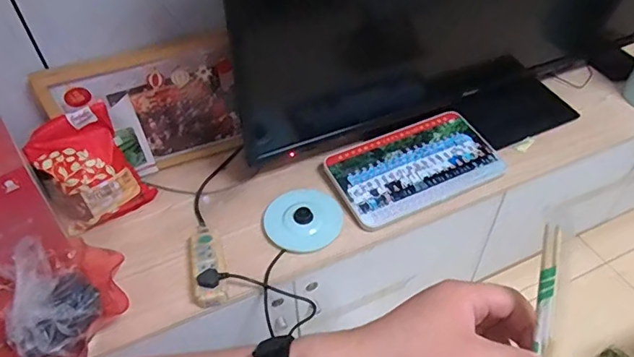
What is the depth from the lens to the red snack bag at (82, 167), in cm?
92.9
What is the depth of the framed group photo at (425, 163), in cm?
102.3
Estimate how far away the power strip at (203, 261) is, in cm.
87.1
